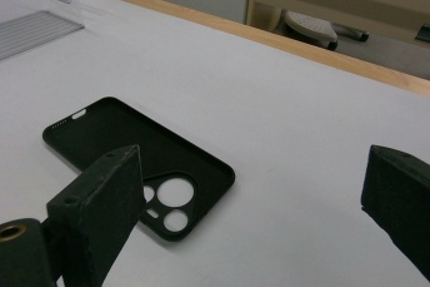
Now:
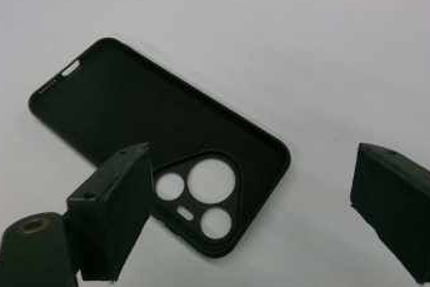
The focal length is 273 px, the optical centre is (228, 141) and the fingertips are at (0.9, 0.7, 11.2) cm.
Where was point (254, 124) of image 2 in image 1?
[210, 154]
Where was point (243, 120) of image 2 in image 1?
[202, 151]
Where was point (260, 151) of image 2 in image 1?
[213, 173]
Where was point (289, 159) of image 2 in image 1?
[233, 178]
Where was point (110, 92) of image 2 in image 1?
[106, 131]
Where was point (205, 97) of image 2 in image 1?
[176, 136]
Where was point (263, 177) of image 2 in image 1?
[214, 190]
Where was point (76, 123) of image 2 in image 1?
[77, 149]
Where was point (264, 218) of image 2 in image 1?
[212, 220]
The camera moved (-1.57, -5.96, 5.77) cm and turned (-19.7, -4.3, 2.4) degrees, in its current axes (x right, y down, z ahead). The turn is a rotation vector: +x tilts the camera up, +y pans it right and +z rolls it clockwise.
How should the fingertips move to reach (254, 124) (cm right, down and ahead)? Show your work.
Match in image 1: (210, 154)
Lens distortion: small
Without the rotation = (210, 154) rotated by (19.7, 4.3, -2.4) degrees = (229, 58)
Parallax in y = 58 - 124 = -66 px
Pixels from centre = 58 - 141 = -83 px
Depth = (focal length * move down - pixels from centre * move ahead) / parallax = (273 * (-5.96) - (-83) * 5.77) / (-66) = (-1627.08 - (-478.91)) / (-66) = -1148.17 / (-66) = 17.4 cm
Right of the camera = (x - centre x) * depth / focal length = (254 - 228) * 17.4 / 273 = 1.7 cm
Down from the camera = (y - centre y) * depth / focal length = (124 - 141) * 17.4 / 273 = -1.1 cm
Offset = (right, down, depth) - fingertips = (1.7, -1.1, 17.4) - (0.9, 0.7, 11.2) = (0.8, -1.8, 6.2) cm
Would the fingertips close on that exact spot? no
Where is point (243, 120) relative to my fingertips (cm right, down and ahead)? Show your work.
Match in image 1: (202, 151)
Lens distortion: small
Without the rotation = (202, 151) rotated by (19.7, 4.3, -2.4) degrees = (220, 55)
Parallax in y = 55 - 120 = -65 px
Pixels from centre = 55 - 141 = -86 px
Depth = (focal length * move down - pixels from centre * move ahead) / parallax = (273 * (-5.96) - (-86) * 5.77) / (-65) = (-1627.08 - (-496.22)) / (-65) = -1130.86 / (-65) = 17.4 cm
Right of the camera = (x - centre x) * depth / focal length = (243 - 228) * 17.4 / 273 = 1.0 cm
Down from the camera = (y - centre y) * depth / focal length = (120 - 141) * 17.4 / 273 = -1.3 cm
Offset = (right, down, depth) - fingertips = (1.0, -1.3, 17.4) - (0.9, 0.7, 11.2) = (0.1, -2.0, 6.2) cm
Would the fingertips close on that exact spot? no
